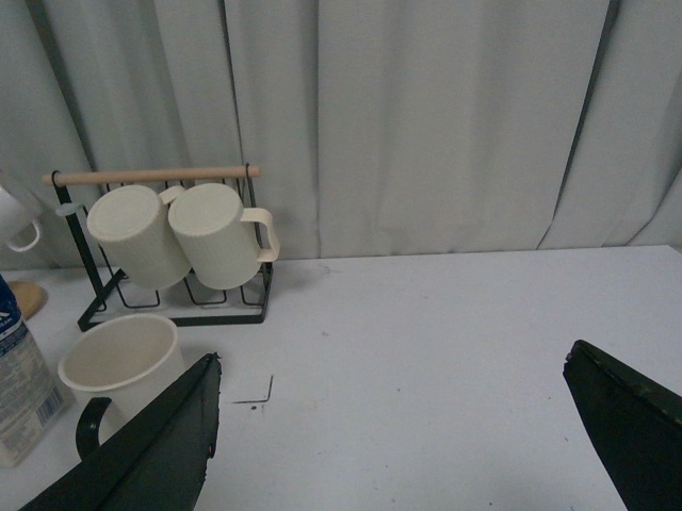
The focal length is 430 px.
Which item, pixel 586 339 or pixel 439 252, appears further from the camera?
pixel 439 252

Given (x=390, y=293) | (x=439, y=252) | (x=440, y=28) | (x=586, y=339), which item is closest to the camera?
(x=440, y=28)

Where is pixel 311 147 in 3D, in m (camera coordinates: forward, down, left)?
(0.531, -0.142, 0.037)

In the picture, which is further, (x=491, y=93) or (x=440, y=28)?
(x=491, y=93)

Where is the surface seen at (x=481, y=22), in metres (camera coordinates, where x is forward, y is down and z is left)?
(0.454, -0.257, -0.151)

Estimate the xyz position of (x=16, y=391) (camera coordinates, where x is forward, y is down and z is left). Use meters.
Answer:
(0.337, 0.105, 0.260)

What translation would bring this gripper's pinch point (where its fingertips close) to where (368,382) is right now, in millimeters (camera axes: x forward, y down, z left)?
(336, 103, -19)

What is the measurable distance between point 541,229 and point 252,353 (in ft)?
1.469

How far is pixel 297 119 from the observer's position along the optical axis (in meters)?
0.509

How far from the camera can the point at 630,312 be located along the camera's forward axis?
1.722 ft

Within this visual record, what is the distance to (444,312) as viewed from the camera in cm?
53.3

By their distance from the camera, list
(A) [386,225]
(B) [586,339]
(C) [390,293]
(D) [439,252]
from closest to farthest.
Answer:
(B) [586,339] < (C) [390,293] < (A) [386,225] < (D) [439,252]

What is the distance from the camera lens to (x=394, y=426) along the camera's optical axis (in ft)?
1.277

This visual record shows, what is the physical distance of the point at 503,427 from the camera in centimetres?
38.5

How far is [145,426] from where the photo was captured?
74mm

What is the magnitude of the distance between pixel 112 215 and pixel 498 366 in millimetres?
430

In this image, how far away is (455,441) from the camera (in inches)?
14.75

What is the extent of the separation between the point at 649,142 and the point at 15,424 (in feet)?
2.430

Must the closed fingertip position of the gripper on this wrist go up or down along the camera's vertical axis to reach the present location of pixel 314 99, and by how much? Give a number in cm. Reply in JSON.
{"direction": "up", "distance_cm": 21.2}

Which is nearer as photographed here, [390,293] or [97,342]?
[97,342]

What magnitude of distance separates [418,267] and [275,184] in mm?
238

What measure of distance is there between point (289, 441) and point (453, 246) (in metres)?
0.390

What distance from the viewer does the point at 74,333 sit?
518 mm

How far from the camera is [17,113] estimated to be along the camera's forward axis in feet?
1.624

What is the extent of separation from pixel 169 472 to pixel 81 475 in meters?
0.015

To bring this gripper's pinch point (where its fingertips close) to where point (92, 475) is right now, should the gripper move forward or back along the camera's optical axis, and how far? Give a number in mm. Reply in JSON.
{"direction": "back", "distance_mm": 36}

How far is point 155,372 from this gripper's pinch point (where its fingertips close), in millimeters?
293
